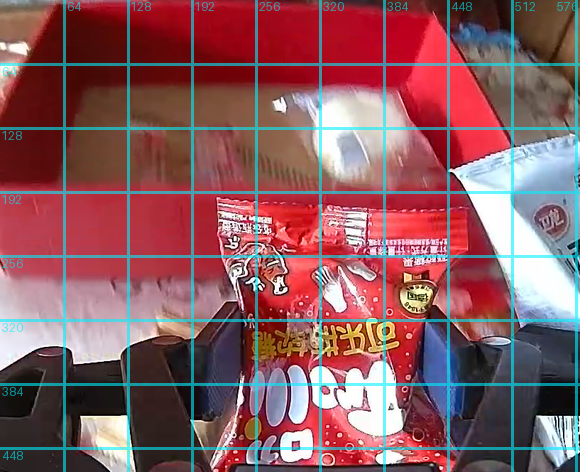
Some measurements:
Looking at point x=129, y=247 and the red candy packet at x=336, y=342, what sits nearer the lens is the red candy packet at x=336, y=342.
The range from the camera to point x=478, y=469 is 6.2 centimetres.
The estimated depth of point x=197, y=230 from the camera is 24.5 centimetres.
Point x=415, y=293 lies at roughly 13.7 centimetres from the camera.
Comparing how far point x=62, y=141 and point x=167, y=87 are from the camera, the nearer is point x=62, y=141.
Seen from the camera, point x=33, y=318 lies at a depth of 25.2 centimetres.
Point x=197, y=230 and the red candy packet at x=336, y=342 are 12.5 centimetres apart.
